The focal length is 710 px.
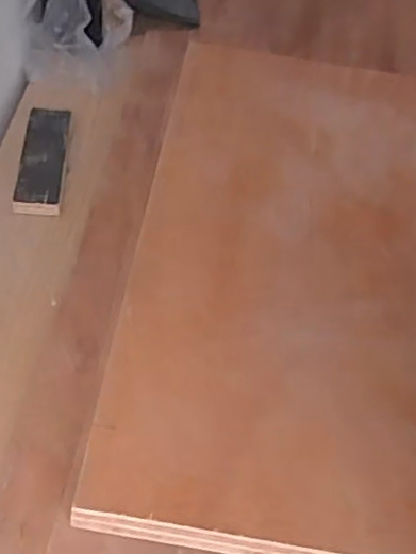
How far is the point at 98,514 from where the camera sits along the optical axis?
2.126 ft

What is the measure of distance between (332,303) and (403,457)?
0.633 ft

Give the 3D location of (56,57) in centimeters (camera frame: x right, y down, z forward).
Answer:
(-21.8, -31.3, 104.2)

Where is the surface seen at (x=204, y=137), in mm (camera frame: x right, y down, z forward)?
(-5, -185, 968)

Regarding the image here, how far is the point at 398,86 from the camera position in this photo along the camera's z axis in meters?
1.063

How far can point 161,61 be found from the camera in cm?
107.8

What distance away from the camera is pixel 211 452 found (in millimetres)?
697

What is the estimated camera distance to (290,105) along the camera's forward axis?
1.018m

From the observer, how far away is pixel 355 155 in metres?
0.963

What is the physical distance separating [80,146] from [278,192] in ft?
0.896

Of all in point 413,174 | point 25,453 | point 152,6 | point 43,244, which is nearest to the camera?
point 25,453

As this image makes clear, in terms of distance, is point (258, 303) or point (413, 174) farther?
point (413, 174)

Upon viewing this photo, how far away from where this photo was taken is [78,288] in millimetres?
817

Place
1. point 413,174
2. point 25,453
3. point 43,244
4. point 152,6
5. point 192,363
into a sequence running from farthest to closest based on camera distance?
point 152,6
point 413,174
point 43,244
point 192,363
point 25,453

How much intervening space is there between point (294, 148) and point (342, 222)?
0.138m

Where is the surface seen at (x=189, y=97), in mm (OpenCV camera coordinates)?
(-26, -249, 1012)

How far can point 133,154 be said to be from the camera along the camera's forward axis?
95.2cm

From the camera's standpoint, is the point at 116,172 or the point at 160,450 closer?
the point at 160,450

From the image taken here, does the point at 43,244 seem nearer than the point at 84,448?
No

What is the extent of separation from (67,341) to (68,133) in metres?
0.328

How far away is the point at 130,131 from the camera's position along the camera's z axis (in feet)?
3.291

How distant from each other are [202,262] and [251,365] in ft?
0.462

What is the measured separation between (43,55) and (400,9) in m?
0.597
